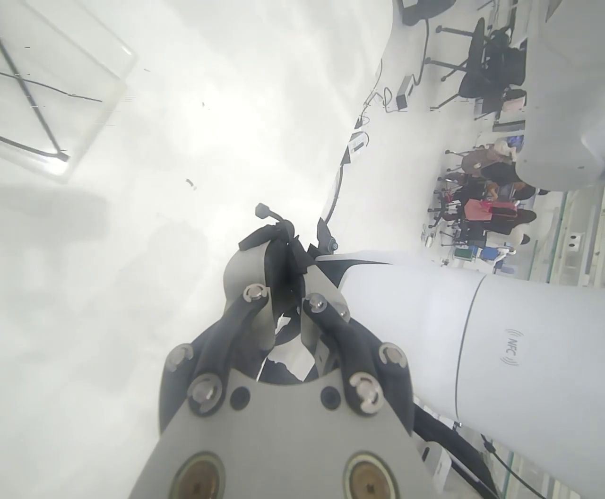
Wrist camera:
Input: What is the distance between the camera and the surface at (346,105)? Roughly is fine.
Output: About 36 centimeters.
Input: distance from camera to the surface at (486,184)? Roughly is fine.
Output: The surface at (486,184) sits about 307 centimeters away.
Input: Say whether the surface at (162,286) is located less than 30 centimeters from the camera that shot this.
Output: yep
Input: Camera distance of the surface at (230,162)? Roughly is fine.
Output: 24 centimeters or so.
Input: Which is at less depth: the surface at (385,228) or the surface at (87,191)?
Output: It's the surface at (87,191).
